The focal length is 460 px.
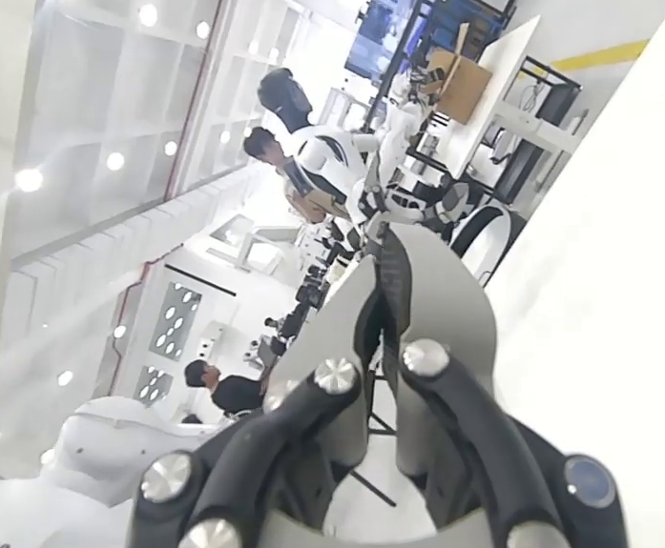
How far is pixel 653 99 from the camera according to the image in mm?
453

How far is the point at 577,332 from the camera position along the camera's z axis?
0.42m

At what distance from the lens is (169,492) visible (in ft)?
0.24

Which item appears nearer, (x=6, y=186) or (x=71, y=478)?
(x=71, y=478)

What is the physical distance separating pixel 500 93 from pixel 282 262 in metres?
4.80

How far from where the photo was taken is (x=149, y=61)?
4.94 metres

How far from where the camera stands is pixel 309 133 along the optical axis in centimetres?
175.5

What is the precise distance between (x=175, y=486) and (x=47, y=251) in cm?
560.3

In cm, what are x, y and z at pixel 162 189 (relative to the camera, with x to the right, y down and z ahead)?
(-216.9, -116.2, 608.4)

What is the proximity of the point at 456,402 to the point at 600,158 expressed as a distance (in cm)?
58.1

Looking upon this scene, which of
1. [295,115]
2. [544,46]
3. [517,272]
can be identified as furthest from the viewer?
[544,46]

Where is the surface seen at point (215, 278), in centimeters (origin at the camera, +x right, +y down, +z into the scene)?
(-147.5, 4.4, 609.4)

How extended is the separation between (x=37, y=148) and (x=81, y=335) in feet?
7.85

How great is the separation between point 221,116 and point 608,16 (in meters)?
5.19

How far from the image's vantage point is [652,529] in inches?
10.34

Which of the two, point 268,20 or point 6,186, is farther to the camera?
point 268,20

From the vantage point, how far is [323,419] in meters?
0.09

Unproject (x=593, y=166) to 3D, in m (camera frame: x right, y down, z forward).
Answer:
(0.353, -0.144, 0.520)

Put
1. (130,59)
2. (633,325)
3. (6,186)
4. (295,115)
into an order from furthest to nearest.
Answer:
1. (130,59)
2. (6,186)
3. (295,115)
4. (633,325)

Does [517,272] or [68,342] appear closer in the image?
[517,272]

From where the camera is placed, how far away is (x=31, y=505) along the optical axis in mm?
454

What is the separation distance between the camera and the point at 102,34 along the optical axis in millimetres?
4295

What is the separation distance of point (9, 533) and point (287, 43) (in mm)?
6241
